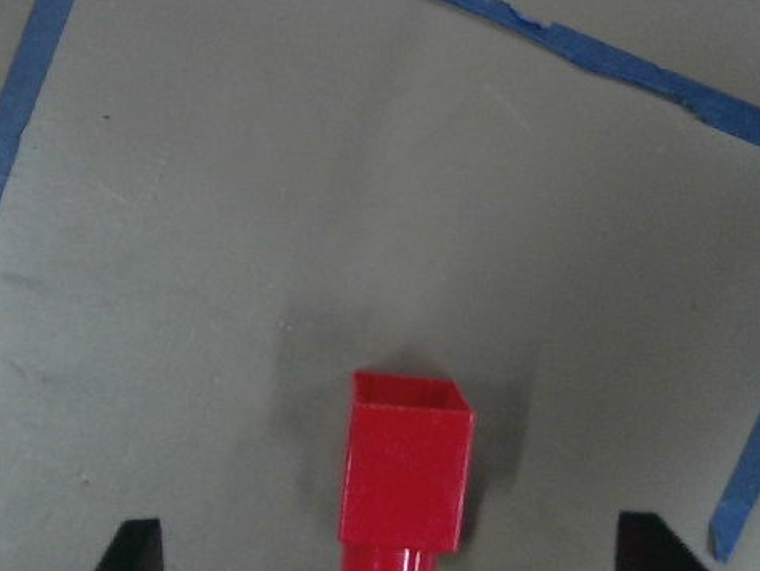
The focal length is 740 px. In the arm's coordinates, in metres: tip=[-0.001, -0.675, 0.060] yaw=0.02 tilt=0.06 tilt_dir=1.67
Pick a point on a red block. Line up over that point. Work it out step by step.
Red block: pixel (411, 432)
Where the gripper would land: (379, 494)
Error right in the picture: about 0.008 m
Error up in the picture: about 0.016 m
Picture right, in the arm's axes = (cos(yaw), sin(yaw)) = (cos(0.02), sin(0.02)) = (1.000, 0.020)
Picture up, in the arm's axes = (-sin(yaw), cos(yaw)) = (-0.020, 1.000)
Move = error right * picture right + error up * picture up = 0.008 * (1.000, 0.020) + 0.016 * (-0.020, 1.000) = (0.008, 0.016) m
Goal = tip + move = (-0.001, -0.675) + (0.008, 0.016) = (0.007, -0.659) m
Distance to move = sqrt(0.008^2 + 0.016^2) = 0.018 m
Lined up before moving (within 0.02 m)? 0.018 < 0.02, so yes
